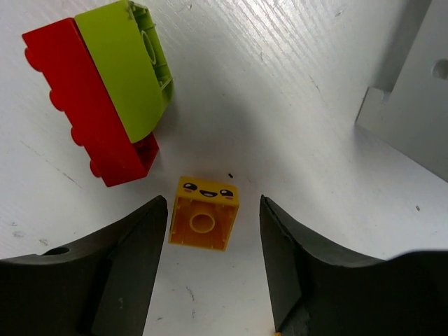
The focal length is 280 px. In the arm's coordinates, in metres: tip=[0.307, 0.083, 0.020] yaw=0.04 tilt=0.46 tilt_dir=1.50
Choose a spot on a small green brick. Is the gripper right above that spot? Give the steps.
Small green brick: at (117, 31)
Where the gripper would land: (212, 202)
Offset right in the image: about -0.033 m
Offset up in the image: about 0.082 m
Image right, in the arm's axes = (cos(yaw), sin(yaw)) = (cos(0.04), sin(0.04)) = (0.999, 0.040)
Image up, in the arm's axes = (-sin(yaw), cos(yaw)) = (-0.040, 0.999)
Move = offset right * image right + offset up * image up = -0.033 * (0.999, 0.040) + 0.082 * (-0.040, 0.999) = (-0.036, 0.081) m
Goal = tip + move = (0.307, 0.083) + (-0.036, 0.081) = (0.271, 0.164) m
Distance to move = sqrt((-0.036)^2 + 0.081^2) = 0.089 m
Lined up (within 0.02 m)? 0.089 >= 0.02, so no
